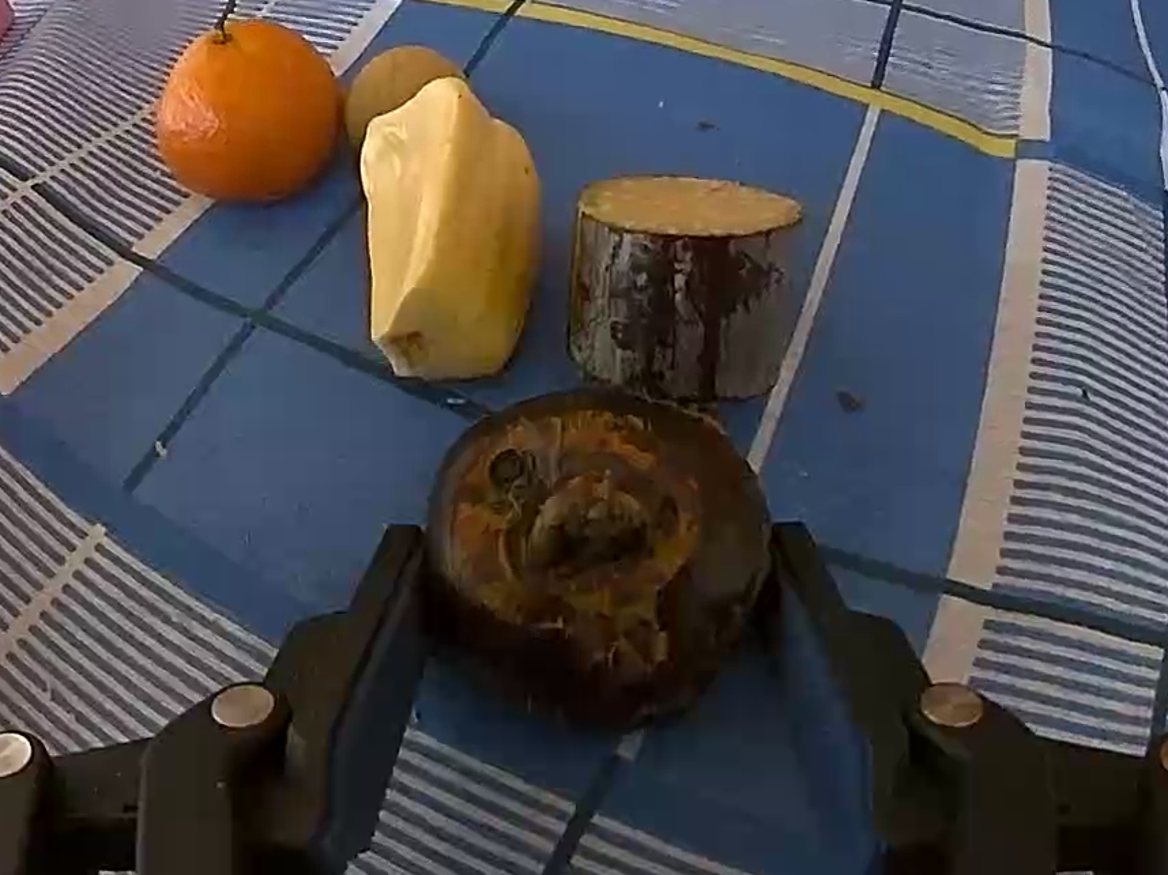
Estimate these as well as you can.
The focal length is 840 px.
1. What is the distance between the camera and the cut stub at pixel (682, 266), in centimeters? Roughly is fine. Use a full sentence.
The distance from the camera to the cut stub at pixel (682, 266) is 12 centimeters.
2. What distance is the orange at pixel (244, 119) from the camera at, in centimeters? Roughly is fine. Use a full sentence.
The camera sees the orange at pixel (244, 119) at a depth of 15 centimeters.
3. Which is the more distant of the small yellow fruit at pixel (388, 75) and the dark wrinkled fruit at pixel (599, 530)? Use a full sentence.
Between the small yellow fruit at pixel (388, 75) and the dark wrinkled fruit at pixel (599, 530), the one lying at greater depth is the small yellow fruit.
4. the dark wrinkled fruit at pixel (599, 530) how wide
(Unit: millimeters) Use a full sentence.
The dark wrinkled fruit at pixel (599, 530) has a width of 45 millimeters.
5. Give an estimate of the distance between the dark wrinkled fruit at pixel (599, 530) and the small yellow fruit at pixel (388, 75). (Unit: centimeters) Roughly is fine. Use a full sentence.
From the dark wrinkled fruit at pixel (599, 530) to the small yellow fruit at pixel (388, 75) it is 11 centimeters.
